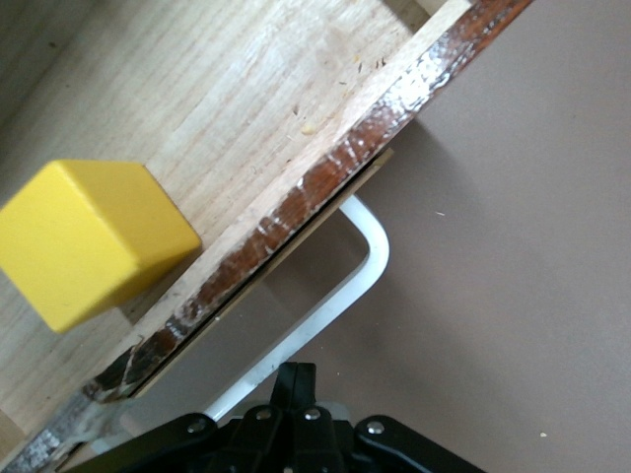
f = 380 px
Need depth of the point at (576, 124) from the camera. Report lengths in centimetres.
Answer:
25.9 centimetres
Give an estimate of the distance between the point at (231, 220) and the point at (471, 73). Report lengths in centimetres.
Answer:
20.1 centimetres
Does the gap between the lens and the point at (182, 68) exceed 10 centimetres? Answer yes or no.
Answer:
Yes
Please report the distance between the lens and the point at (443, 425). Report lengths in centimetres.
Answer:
30.6 centimetres
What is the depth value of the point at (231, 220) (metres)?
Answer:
0.182 metres
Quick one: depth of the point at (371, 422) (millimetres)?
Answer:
108 millimetres
